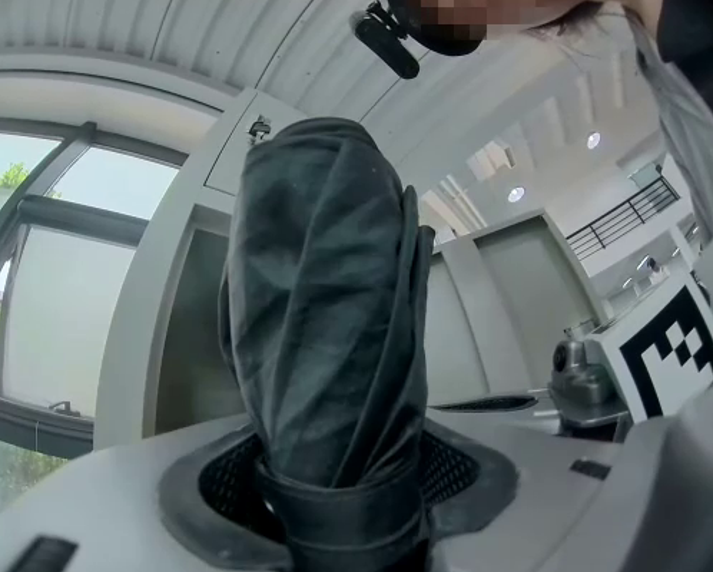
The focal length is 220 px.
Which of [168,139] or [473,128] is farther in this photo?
[473,128]

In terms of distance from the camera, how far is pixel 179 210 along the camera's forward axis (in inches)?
6.09

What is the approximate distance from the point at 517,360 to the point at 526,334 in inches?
1.43

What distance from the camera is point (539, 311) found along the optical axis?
21.1 cm

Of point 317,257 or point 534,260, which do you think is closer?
point 317,257

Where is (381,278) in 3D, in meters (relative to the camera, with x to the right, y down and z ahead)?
(0.009, -0.003, 0.078)

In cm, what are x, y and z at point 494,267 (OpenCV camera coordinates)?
(17.7, -2.6, 25.6)

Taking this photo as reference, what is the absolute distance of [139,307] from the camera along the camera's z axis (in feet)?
0.339

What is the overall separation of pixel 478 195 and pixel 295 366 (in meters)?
5.329

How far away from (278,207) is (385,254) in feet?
0.147

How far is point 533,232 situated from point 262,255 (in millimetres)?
320

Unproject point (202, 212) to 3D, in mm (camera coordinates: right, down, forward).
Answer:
(-148, -75, 178)

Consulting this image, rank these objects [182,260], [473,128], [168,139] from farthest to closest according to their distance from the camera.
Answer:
[473,128]
[168,139]
[182,260]

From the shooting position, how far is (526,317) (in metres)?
0.217

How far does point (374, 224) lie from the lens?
80mm

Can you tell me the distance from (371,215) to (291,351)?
5.7 centimetres

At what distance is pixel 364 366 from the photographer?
7.0cm

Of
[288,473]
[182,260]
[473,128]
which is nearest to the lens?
[288,473]

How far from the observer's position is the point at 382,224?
0.268 feet

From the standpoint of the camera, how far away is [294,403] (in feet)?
0.206

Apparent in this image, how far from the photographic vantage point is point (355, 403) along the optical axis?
0.066 metres
